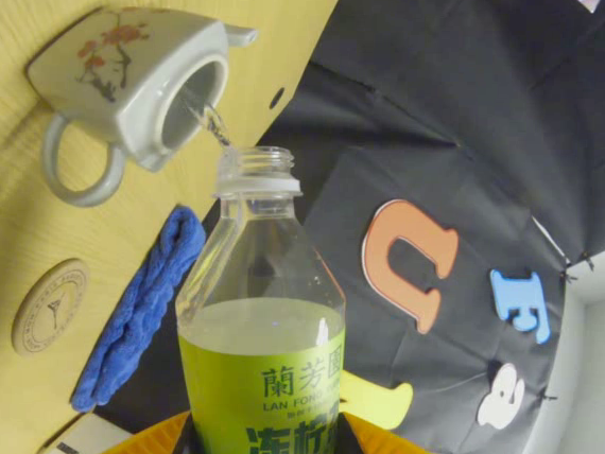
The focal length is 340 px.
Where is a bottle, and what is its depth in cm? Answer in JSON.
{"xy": [259, 298], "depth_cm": 10.1}
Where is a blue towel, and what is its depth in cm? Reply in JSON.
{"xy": [137, 316], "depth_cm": 44.6}
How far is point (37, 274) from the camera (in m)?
0.21
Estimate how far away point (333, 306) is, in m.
0.11
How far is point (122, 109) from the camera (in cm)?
8.7
